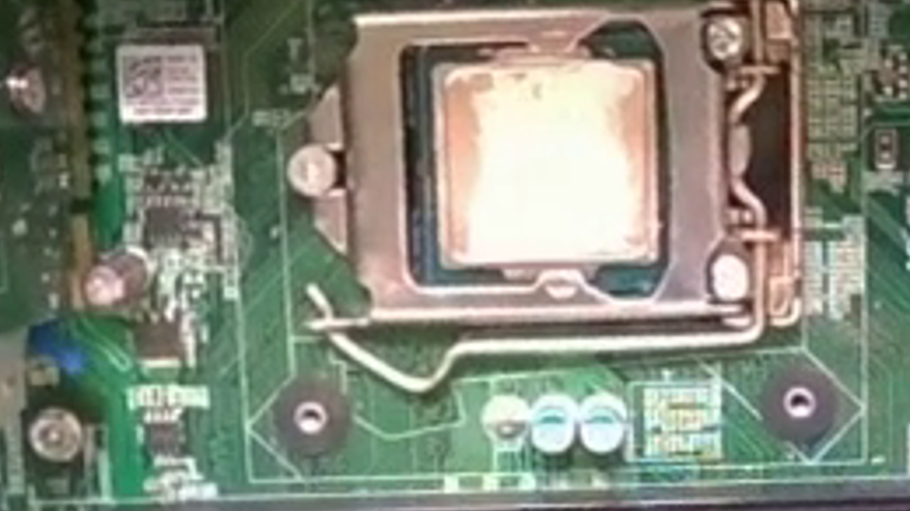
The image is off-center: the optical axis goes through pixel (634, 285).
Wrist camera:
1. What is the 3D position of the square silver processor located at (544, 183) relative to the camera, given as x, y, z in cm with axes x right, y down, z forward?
(-1.3, -1.5, 20.4)
